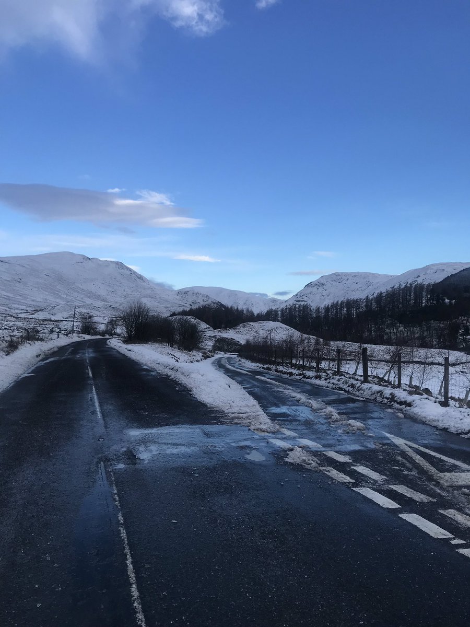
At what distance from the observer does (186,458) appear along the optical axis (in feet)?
23.0

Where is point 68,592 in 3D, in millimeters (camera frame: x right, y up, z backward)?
(-1324, -2222, -3402)

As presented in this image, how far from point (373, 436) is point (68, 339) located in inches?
2454

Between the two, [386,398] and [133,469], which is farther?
[386,398]

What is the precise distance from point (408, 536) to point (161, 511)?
268 cm

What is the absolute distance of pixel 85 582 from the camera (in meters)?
3.54

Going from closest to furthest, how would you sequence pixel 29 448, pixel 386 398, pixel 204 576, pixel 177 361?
pixel 204 576
pixel 29 448
pixel 386 398
pixel 177 361

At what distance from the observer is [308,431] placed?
30.3 ft

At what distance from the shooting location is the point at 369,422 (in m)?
10.4

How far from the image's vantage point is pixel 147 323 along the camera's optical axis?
60281mm

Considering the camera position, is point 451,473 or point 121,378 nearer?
point 451,473

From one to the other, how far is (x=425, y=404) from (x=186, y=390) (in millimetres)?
7634

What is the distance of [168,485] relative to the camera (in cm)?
582

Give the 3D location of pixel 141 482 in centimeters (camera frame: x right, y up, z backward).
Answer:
(-130, -234, -592)

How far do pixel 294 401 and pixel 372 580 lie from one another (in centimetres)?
1007

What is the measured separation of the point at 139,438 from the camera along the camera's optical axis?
830cm

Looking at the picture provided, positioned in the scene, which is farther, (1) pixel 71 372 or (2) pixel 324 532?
(1) pixel 71 372

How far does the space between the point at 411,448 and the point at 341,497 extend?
3.17 meters

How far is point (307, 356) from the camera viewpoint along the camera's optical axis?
34.0m

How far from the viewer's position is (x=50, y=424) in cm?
952

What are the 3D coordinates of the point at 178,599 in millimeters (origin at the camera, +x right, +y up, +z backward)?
(-436, -2220, -3318)

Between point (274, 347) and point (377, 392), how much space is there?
36.2 metres

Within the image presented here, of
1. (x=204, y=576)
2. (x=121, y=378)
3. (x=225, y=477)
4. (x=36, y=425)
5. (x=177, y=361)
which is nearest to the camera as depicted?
(x=204, y=576)
